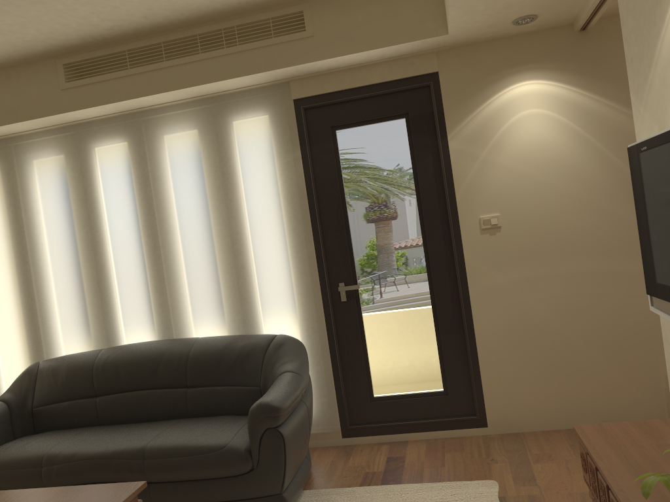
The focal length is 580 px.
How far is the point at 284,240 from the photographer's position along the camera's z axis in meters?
4.10

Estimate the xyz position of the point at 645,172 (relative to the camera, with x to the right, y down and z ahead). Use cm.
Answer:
(131, -33, 244)

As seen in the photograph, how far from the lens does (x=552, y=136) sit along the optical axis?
375 cm

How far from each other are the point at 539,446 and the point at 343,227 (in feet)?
6.22

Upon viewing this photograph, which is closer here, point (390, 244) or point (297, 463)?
point (297, 463)

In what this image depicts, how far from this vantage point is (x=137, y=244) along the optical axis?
14.2ft

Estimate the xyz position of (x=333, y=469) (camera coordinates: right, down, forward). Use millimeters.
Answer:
(-10, 1397, 3704)

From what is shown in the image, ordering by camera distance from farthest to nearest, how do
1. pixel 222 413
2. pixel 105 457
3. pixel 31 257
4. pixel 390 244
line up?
pixel 31 257 > pixel 390 244 > pixel 222 413 > pixel 105 457

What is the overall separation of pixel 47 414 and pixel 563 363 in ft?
11.5

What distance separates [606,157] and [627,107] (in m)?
0.33

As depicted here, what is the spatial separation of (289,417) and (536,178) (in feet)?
7.13

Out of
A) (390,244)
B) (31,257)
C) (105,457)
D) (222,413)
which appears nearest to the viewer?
(105,457)

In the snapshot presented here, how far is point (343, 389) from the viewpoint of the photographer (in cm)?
409

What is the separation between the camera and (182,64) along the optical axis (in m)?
3.89

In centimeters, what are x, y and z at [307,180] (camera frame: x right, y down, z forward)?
(-19, -49, 407)

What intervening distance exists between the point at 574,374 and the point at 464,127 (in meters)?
1.78

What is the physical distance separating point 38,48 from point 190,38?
1.01m

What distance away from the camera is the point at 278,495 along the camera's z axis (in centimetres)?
313

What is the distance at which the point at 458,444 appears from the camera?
383 cm

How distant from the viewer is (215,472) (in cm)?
315

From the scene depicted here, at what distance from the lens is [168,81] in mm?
3911

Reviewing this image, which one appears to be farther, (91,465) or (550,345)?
(550,345)

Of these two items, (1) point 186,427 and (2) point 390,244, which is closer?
(1) point 186,427
